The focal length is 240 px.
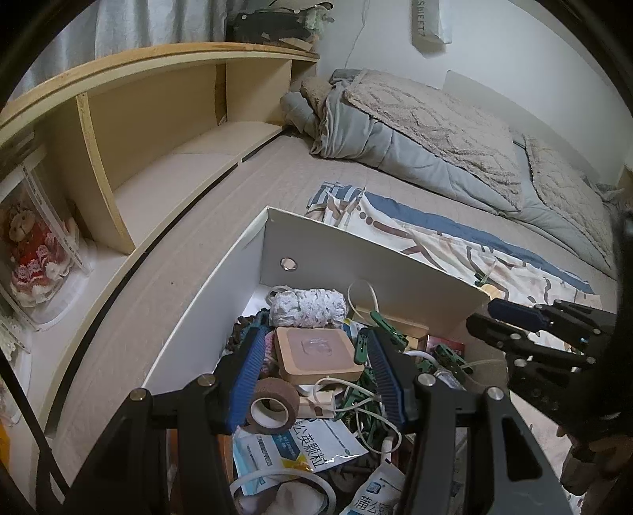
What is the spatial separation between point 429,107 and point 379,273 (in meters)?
0.717

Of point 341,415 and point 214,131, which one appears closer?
point 341,415

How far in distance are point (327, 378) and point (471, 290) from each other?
178 millimetres

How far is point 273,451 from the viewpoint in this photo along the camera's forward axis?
143 mm

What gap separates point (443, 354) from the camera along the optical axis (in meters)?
0.215

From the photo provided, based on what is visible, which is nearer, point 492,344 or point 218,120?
point 492,344

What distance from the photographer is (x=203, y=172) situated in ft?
1.516

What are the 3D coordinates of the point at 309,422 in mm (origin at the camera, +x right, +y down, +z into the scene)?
(-4, 127, 176)

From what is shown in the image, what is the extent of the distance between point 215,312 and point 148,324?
16.4 cm

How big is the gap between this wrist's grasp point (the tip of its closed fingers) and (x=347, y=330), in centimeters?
14.3

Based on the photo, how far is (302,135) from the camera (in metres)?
0.757

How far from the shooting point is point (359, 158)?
25.44 inches

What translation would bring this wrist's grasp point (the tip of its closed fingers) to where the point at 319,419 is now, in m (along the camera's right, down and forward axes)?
(0.004, 0.092, 0.049)

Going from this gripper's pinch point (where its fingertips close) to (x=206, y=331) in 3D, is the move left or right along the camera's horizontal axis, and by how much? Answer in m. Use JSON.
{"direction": "left", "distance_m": 0.084}

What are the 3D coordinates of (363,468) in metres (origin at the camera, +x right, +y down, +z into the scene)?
(0.039, 0.155, 0.142)

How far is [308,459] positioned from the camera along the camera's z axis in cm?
13.7

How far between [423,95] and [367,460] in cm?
97.4

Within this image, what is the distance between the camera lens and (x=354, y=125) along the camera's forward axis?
57.5 cm

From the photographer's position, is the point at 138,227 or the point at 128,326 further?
the point at 138,227

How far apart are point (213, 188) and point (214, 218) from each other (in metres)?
0.114

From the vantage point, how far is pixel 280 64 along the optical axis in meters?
0.581

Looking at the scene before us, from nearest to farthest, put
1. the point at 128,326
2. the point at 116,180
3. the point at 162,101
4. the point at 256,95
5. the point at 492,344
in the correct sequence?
the point at 492,344 → the point at 128,326 → the point at 116,180 → the point at 162,101 → the point at 256,95

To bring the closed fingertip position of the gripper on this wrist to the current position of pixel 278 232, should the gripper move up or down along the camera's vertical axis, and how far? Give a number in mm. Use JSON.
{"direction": "up", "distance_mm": 74}

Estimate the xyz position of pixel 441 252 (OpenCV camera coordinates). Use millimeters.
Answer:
(237, -34, 408)

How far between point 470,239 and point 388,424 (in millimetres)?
436

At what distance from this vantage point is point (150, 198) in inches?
15.35

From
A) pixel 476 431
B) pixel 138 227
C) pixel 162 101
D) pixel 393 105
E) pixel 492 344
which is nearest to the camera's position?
pixel 476 431
